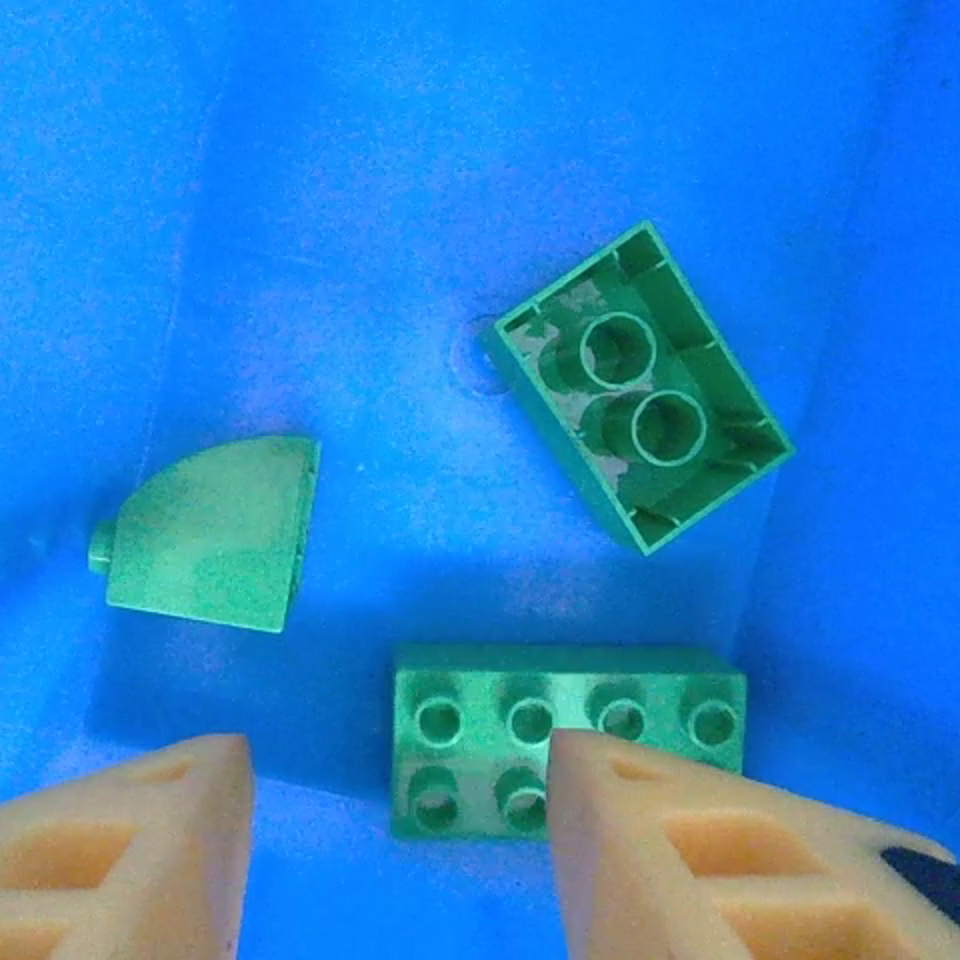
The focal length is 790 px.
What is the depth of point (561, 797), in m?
0.085
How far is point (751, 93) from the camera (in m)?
0.152
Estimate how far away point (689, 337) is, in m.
0.140
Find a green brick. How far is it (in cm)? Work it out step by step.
Location: (627, 379)
Endpoints: (562, 278), (713, 507)
Span in pixels = sqrt((713 - 562)^2 + (507 - 278)^2) = 274 px
Physical span ≈ 4.8 cm
Distance from the camera = focal length * physical span / span in pixels = 790 * 4.8 / 274 = 13.8 cm
